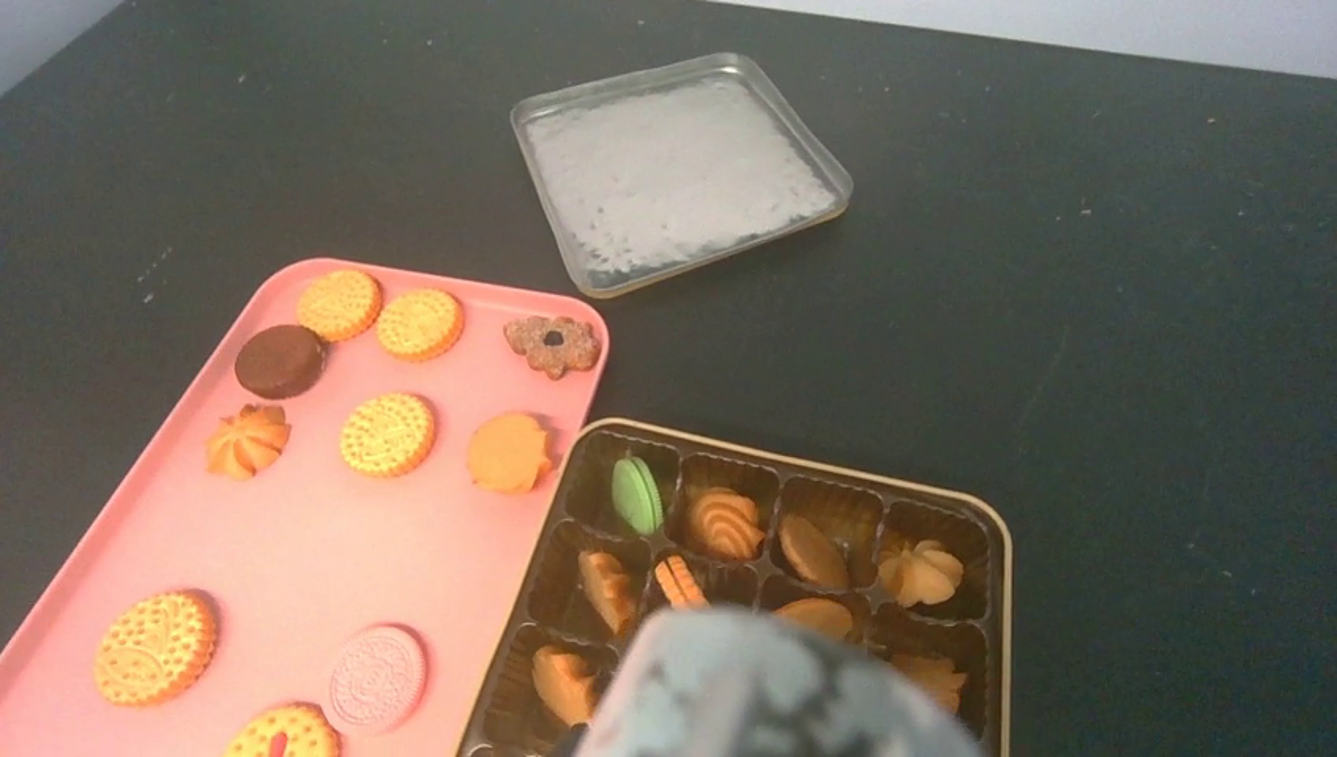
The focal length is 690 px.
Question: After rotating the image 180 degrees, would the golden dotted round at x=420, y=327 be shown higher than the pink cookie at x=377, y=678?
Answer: No.

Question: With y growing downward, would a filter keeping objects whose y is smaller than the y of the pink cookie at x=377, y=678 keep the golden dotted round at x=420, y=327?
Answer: Yes.

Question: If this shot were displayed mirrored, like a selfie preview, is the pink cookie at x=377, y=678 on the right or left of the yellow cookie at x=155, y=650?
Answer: Left.

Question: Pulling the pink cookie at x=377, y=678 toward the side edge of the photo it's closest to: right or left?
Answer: Left.

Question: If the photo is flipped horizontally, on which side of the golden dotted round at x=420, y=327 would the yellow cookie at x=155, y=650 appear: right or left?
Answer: Right.

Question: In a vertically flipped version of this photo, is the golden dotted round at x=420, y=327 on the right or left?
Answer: Left.

